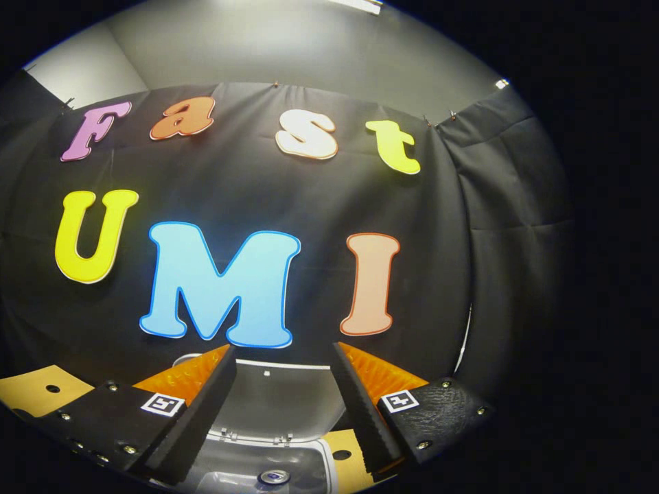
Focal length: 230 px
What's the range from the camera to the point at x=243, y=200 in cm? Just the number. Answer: 44.9
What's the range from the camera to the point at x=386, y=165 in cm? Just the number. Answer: 60.7
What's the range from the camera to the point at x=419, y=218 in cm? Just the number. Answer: 60.2
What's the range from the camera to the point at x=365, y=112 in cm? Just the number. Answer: 64.7
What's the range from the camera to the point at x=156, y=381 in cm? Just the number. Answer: 6.3
